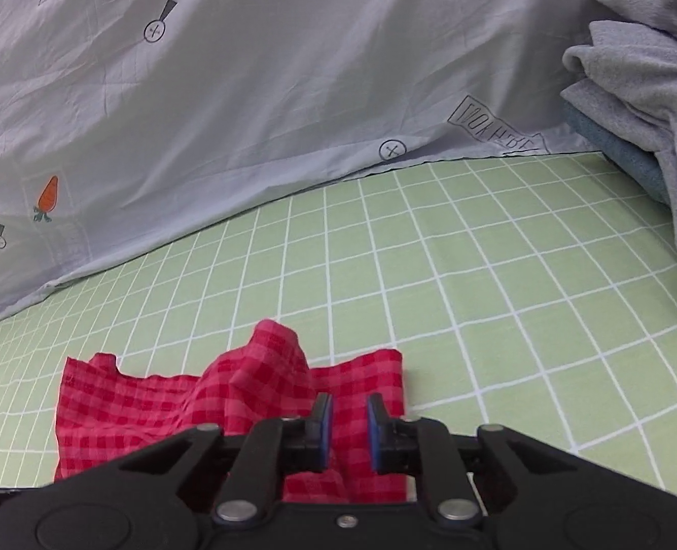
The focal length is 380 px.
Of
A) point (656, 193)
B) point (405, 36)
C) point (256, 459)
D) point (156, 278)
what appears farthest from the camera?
point (156, 278)

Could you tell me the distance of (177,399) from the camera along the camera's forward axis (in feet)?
0.753

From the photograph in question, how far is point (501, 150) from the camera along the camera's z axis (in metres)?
0.375

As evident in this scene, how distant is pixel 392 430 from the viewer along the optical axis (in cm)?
9.1

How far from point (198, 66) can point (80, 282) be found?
33.9 cm

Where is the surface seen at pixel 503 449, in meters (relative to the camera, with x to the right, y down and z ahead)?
(0.036, 0.038, 0.070)

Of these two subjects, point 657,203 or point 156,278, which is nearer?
point 657,203

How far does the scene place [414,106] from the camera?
0.375m

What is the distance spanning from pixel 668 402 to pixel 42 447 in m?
0.467

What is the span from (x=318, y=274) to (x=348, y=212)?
0.090m

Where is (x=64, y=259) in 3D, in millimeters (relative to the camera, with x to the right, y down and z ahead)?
(-417, -33, 463)

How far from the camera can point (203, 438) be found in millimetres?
78

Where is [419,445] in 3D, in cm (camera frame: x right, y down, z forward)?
(1.8, 3.8, 7.7)

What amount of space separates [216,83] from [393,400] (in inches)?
14.62

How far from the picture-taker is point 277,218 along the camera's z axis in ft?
1.289

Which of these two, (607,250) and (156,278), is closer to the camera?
(607,250)

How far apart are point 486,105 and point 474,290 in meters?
0.241

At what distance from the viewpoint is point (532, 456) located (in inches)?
2.69

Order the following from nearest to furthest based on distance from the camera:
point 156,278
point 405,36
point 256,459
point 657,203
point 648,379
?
1. point 256,459
2. point 648,379
3. point 657,203
4. point 405,36
5. point 156,278

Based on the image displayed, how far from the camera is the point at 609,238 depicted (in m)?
0.237

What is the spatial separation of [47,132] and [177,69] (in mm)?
198

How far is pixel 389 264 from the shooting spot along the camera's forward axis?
0.284m
